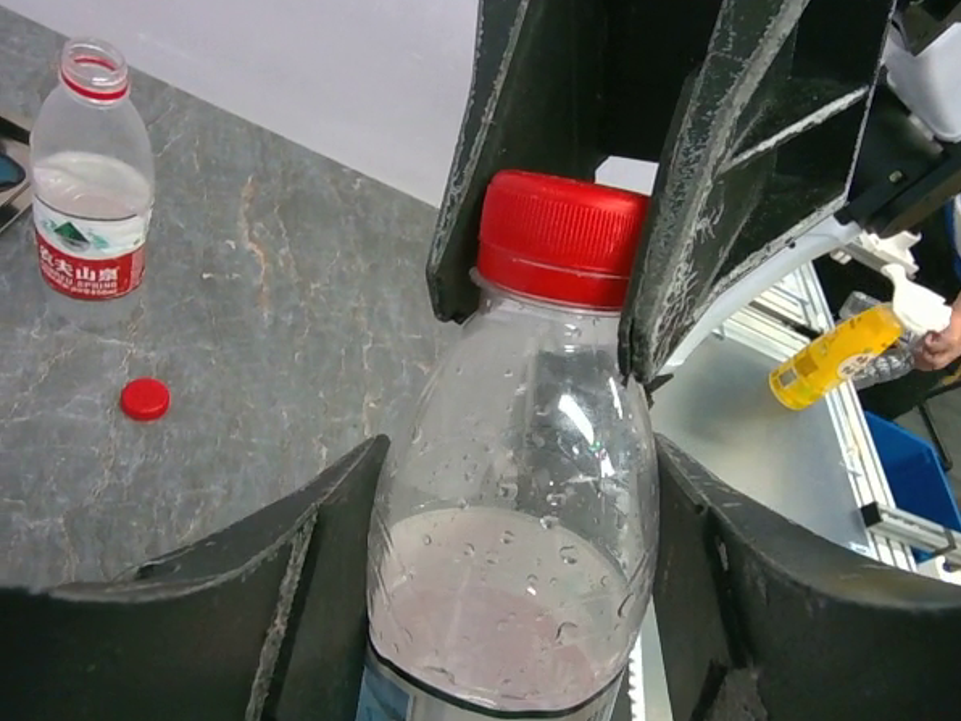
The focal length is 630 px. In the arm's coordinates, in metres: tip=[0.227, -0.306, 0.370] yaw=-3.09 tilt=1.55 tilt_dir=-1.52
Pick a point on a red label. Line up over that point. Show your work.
Red label: pixel (81, 278)
Spot straight below the gripper: (515, 443)
Error right in the image ~ -0.199 m
Error up in the image ~ 0.236 m
Image right, in the arm's axes = (cos(yaw), sin(yaw)) = (cos(-3.09), sin(-3.09)) = (-0.999, -0.052)
Image up, in the arm's axes = (-sin(yaw), cos(yaw)) = (0.052, -0.999)
Move = error right * image right + error up * image up = -0.199 * (-0.999, -0.052) + 0.236 * (0.052, -0.999) = (0.211, -0.225) m
Goal = tip + move = (0.227, -0.306) + (0.211, -0.225) = (0.438, -0.531) m
Distance to move = sqrt(0.211**2 + (-0.225)**2) = 0.308 m
Lined up to begin with (within 0.02 m)? 0.308 >= 0.02, so no
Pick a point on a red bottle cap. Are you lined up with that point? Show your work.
Red bottle cap: pixel (145, 399)
Spot straight below the gripper: (515, 443)
Error right in the image ~ -0.141 m
Error up in the image ~ 0.190 m
Image right, in the arm's axes = (cos(yaw), sin(yaw)) = (cos(-3.09), sin(-3.09)) = (-0.999, -0.052)
Image up, in the arm's axes = (-sin(yaw), cos(yaw)) = (0.052, -0.999)
Move = error right * image right + error up * image up = -0.141 * (-0.999, -0.052) + 0.190 * (0.052, -0.999) = (0.151, -0.182) m
Goal = tip + move = (0.227, -0.306) + (0.151, -0.182) = (0.378, -0.488) m
Distance to move = sqrt(0.151**2 + (-0.182)**2) = 0.236 m
Lined up (within 0.02 m)? 0.236 >= 0.02, so no
